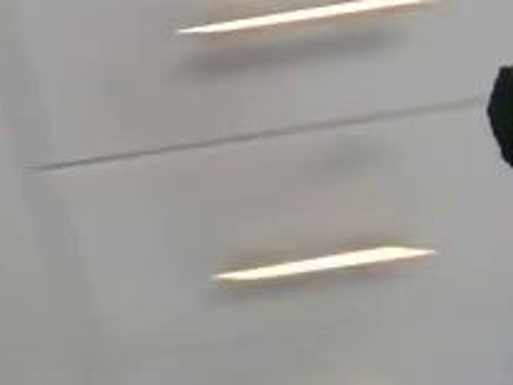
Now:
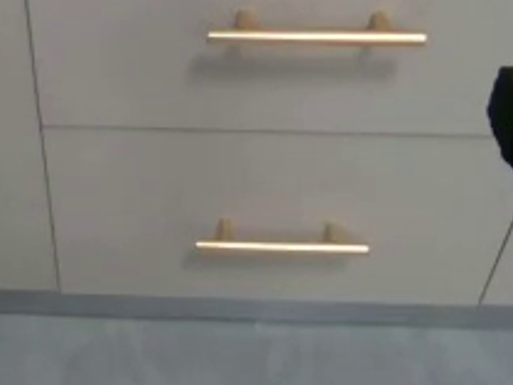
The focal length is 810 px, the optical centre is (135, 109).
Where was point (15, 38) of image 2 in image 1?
[70, 303]
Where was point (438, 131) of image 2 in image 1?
[441, 310]
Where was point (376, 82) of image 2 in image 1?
[381, 283]
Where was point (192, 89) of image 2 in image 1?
[226, 316]
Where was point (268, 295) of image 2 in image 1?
out of view
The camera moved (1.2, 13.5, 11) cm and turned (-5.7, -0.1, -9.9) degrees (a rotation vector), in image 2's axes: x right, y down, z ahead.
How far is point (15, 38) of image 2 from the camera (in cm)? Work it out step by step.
In image 1: (70, 303)
Lens distortion: small
Corrected for the turn = (70, 303) rotated by (5.7, 0.1, 9.9) degrees = (48, 206)
Shift in y = 206 − 38 = 168 px
Pixels from centre = 206 − 109 = 97 px
Depth = (focal length × move down − pixels from centre × move ahead) / shift = (810 × 13.5 − 97 × 11) / 168 = (10935 − 1067) / 168 = 9868 / 168 = 58.7 cm
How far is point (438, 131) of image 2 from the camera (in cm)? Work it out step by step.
In image 1: (441, 310)
Lens distortion: small
Corrected for the turn = (441, 310) rotated by (5.7, 0.1, 9.9) degrees = (404, 275)
Shift in y = 275 − 131 = 144 px
Pixels from centre = 275 − 109 = 166 px
Depth = (focal length × move down − pixels from centre × move ahead) / shift = (810 × 13.5 − 166 × 11) / 144 = (10935 − 1826) / 144 = 9109 / 144 = 63.3 cm
